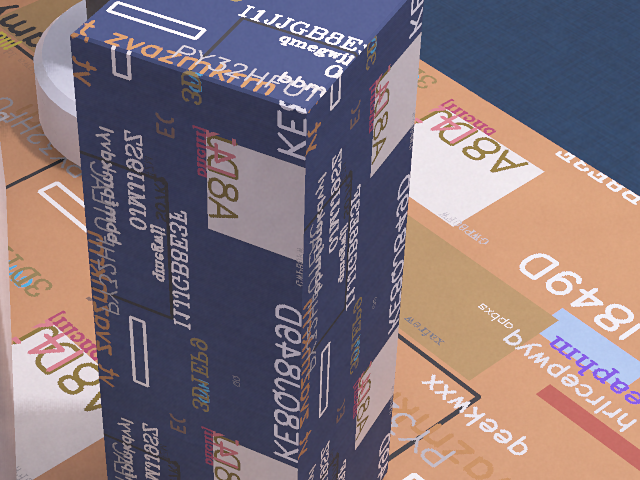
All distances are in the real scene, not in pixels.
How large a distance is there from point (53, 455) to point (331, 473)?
12.2 cm

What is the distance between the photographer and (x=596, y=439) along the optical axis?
0.637 metres

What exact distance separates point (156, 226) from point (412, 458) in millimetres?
183

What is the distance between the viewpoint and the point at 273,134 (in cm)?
44.4

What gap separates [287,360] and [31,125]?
1.043 feet

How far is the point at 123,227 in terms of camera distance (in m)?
0.495

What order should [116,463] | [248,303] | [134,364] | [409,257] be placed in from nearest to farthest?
[248,303] → [134,364] → [116,463] → [409,257]

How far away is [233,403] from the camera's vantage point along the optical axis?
519 mm

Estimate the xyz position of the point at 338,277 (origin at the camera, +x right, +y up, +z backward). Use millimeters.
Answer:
(5, -11, -499)

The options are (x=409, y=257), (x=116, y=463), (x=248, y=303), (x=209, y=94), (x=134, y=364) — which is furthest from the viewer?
(x=409, y=257)

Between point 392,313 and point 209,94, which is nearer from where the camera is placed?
point 209,94

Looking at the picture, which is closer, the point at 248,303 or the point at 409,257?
the point at 248,303

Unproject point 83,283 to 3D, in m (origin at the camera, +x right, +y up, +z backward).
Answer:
(-0.097, -0.018, -0.696)

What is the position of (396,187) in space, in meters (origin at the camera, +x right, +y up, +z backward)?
(0.024, 0.016, -0.522)

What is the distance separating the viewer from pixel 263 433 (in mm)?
521

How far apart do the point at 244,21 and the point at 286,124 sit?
0.132ft

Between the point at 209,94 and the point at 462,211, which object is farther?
the point at 462,211

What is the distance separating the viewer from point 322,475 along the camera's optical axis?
21.62 inches

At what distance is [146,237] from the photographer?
49.2 centimetres

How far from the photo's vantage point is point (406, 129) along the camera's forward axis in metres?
0.512

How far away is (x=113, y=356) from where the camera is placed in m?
0.534

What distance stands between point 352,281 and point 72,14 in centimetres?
31.9

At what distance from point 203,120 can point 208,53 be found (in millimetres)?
18
